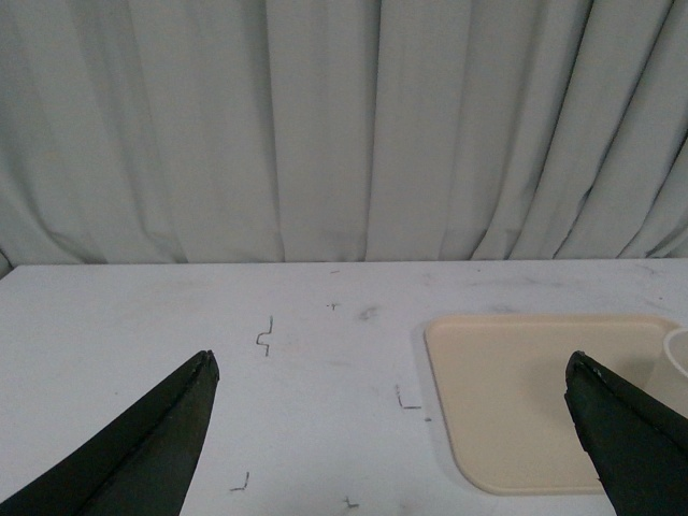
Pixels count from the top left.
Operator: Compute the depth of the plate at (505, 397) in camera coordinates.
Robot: Around 0.416 m.
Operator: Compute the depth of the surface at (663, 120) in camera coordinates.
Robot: Around 0.506 m.
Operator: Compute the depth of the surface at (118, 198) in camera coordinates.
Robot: Around 0.553 m.
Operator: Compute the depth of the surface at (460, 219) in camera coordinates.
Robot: Around 0.598 m.
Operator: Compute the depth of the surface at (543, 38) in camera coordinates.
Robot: Around 0.455 m.
